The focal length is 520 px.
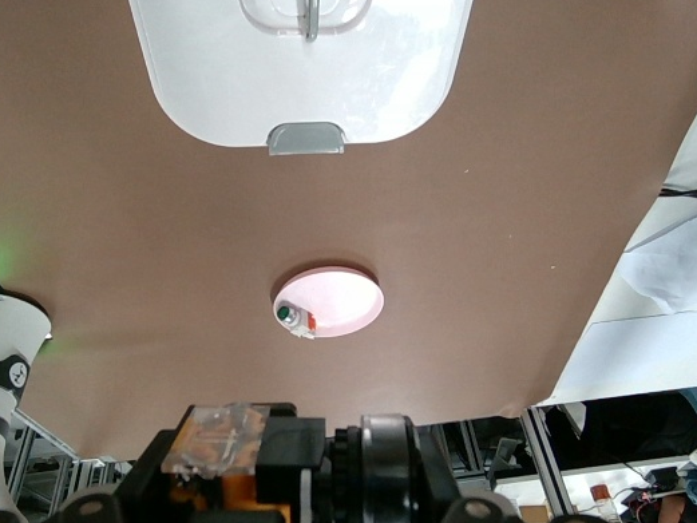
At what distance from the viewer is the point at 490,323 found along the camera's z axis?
3.297 feet

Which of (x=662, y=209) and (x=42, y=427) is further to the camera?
(x=42, y=427)

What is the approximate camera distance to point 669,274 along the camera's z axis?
3.058 feet

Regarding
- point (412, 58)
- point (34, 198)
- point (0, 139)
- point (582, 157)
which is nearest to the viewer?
point (412, 58)

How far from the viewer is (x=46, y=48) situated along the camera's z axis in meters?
0.504

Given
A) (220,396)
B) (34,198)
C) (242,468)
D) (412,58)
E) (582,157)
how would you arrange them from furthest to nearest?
(220,396) → (582,157) → (34,198) → (412,58) → (242,468)

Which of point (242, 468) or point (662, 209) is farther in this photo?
point (662, 209)

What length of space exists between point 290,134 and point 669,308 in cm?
91.9

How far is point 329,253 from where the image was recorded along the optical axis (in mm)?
791

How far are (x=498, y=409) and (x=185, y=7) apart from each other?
124.2 centimetres

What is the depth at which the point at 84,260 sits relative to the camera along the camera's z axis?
73.5 cm

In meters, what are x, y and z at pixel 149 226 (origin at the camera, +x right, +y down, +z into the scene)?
(-0.274, -0.048, 0.702)

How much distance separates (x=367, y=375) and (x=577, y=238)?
0.507m

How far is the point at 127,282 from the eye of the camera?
2.577 feet

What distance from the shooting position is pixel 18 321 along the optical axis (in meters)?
0.762

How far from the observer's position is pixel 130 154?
0.609m

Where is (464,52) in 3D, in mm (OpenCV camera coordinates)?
(125, -224, 566)

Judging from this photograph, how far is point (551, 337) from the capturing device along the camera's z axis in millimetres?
1076

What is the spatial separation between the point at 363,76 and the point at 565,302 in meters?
0.731

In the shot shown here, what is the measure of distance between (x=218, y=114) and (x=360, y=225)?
0.364m

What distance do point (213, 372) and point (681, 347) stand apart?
1039 mm

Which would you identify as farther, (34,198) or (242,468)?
(34,198)

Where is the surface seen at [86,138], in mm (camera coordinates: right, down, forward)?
(-301, -141, 584)
